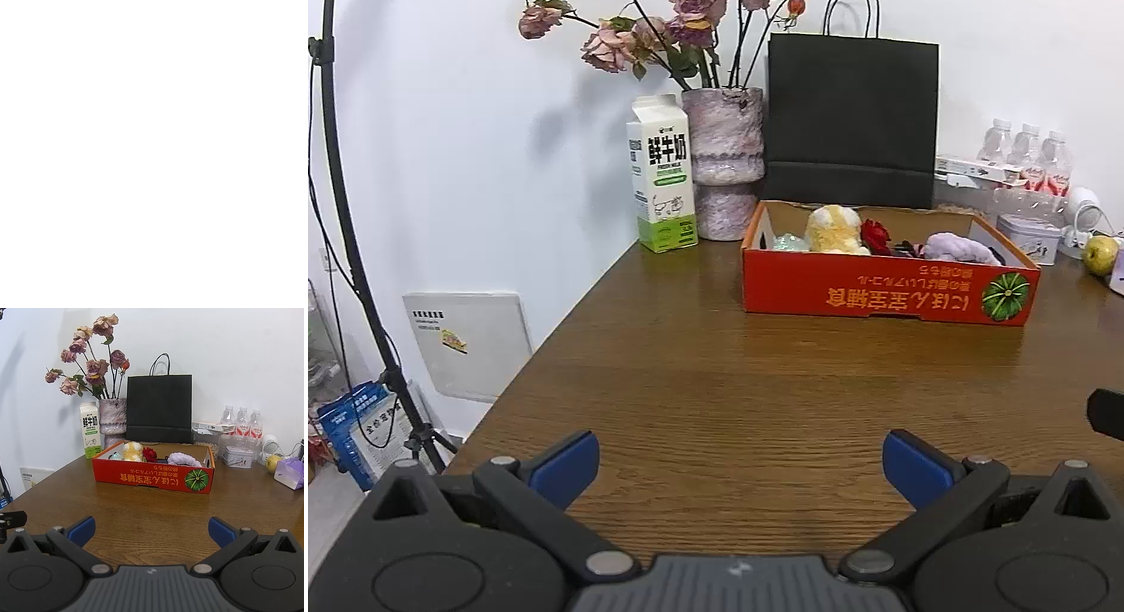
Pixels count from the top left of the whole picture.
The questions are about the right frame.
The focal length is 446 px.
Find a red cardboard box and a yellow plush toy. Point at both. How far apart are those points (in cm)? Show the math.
Red cardboard box: at (887, 293), depth ≈ 43.2 cm
Yellow plush toy: at (833, 231), depth ≈ 46.3 cm
Offset in the image plane ≈ 8.4 cm
Depth offset = 46.3 − 43.2 = 3.1 cm
Straight-line distance = √(offset in the image plane² + depth offset²) = √(8.4² + 3.1²) = 9.0 cm
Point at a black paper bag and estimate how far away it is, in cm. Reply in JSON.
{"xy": [854, 123], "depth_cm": 58.0}
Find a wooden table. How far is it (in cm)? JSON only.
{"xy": [744, 392], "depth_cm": 35.0}
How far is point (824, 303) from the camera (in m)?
0.45
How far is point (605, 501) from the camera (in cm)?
25.3
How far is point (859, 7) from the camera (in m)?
0.58
